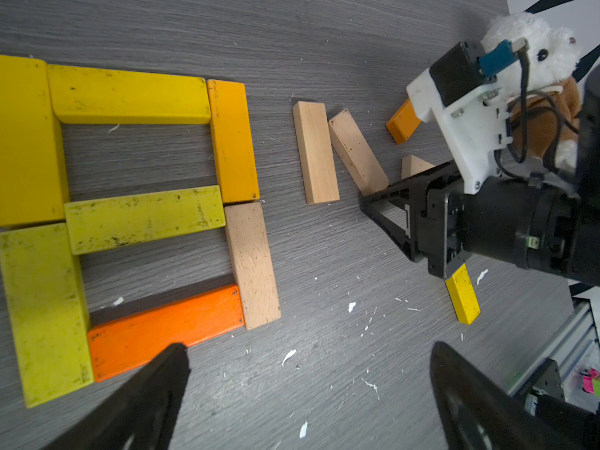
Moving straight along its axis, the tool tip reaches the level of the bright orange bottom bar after 53 millimeters.
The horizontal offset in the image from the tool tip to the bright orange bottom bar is 89 millimeters left.
